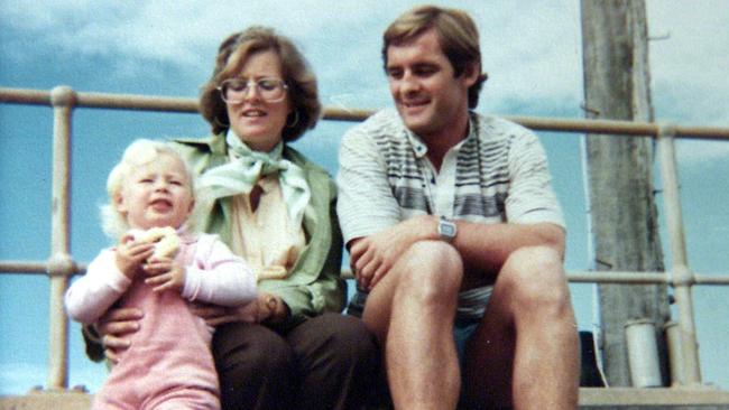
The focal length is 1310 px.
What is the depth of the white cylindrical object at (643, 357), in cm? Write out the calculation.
Endpoints: (638, 319), (647, 387)
Actual size ≈ 26.8 cm
Size in the image = √((647 - 638)² + (387 - 319)²) = 69 px
Depth = focal length × actual size / size in the image = 1310 × 26.8 / 69 = 508.8 cm
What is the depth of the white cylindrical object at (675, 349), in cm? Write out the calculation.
Endpoints: (671, 321), (679, 385)
Actual size ≈ 19.3 cm
Size in the image = √((679 - 671)² + (385 - 321)²) = 64 px
Depth = focal length × actual size / size in the image = 1310 × 19.3 / 64 = 395.0 cm
